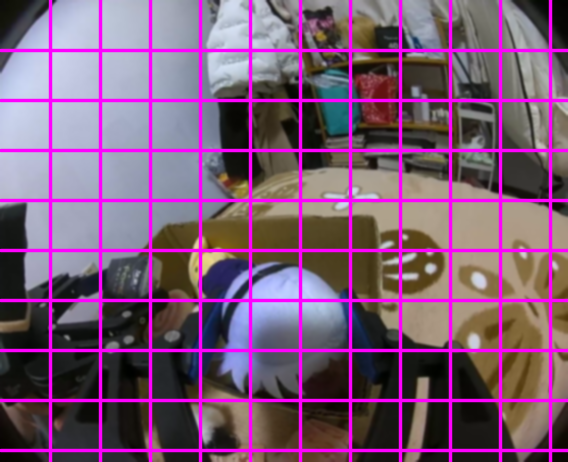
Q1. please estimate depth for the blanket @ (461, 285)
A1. 19.3 cm

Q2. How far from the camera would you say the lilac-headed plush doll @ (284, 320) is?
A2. 8.4 cm

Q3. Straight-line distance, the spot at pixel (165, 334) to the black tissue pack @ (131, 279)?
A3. 11.4 cm

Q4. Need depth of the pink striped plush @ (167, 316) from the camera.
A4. 20.1 cm

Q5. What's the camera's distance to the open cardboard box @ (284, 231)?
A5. 20.2 cm

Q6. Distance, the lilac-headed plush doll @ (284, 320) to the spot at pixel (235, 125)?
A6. 107.8 cm

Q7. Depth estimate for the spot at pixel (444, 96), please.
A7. 73.7 cm

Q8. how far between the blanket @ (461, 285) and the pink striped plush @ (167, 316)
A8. 34.0 cm

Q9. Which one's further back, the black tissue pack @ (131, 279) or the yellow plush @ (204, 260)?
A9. The yellow plush

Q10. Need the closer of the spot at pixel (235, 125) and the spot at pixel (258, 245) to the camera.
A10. The spot at pixel (258, 245)

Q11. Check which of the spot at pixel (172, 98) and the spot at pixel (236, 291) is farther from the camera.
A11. The spot at pixel (172, 98)

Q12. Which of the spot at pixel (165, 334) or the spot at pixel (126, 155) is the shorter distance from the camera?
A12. The spot at pixel (165, 334)

